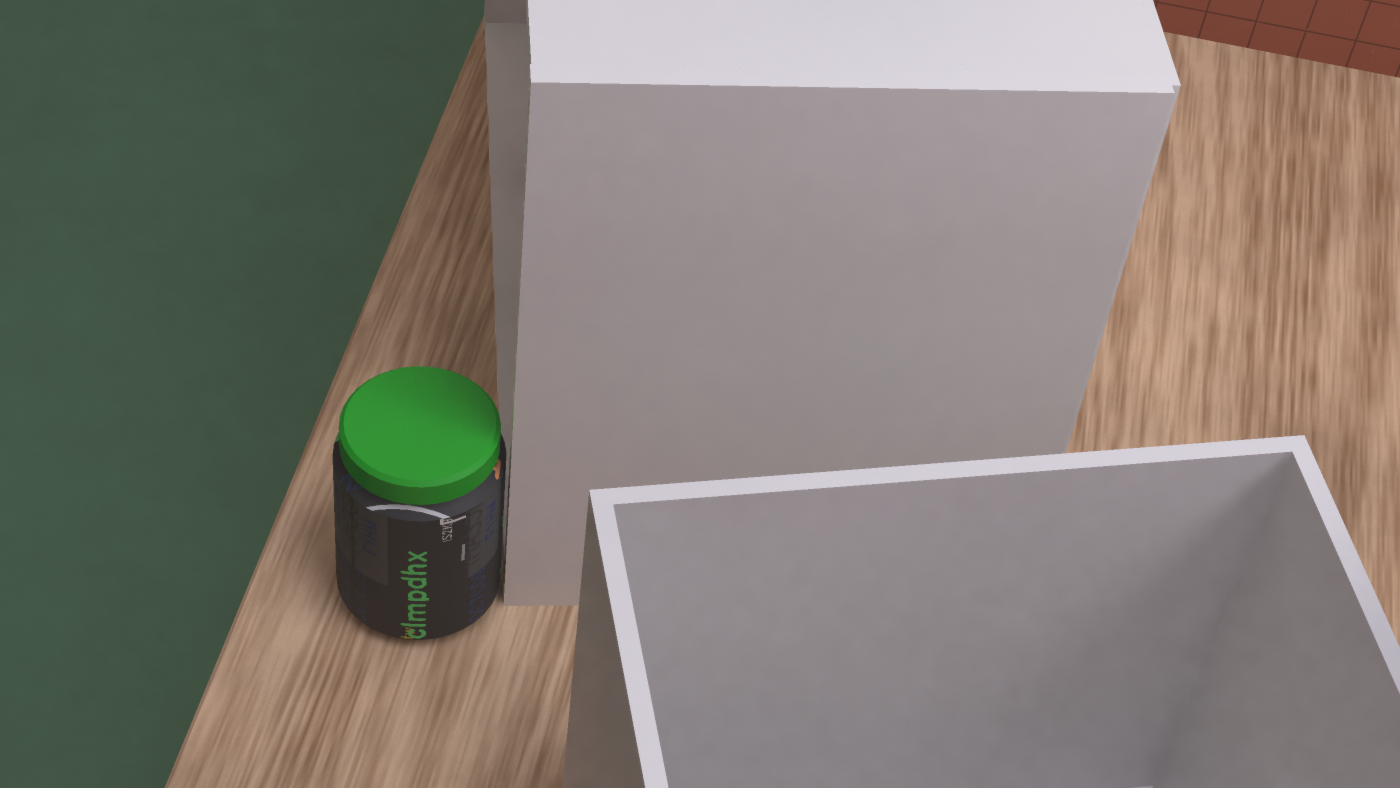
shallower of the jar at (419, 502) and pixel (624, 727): pixel (624, 727)
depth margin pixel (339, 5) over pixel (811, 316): 1.41m
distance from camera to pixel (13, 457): 1.93m
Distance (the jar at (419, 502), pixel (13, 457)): 1.06m
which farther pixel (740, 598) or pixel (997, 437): pixel (997, 437)
